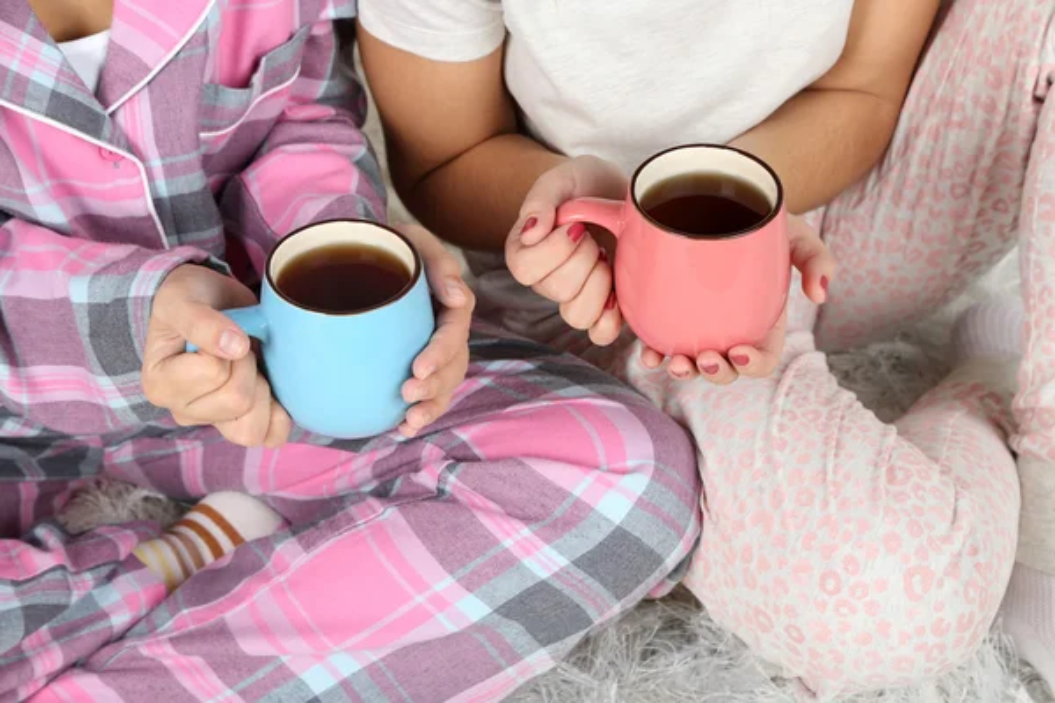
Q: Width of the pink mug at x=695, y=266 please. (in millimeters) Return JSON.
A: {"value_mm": 104}
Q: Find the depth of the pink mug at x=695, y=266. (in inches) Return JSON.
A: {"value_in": 36.5}
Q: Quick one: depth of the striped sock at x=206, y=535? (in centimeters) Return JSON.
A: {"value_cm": 119.0}
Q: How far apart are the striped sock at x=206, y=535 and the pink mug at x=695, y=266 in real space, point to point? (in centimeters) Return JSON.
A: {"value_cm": 42.1}
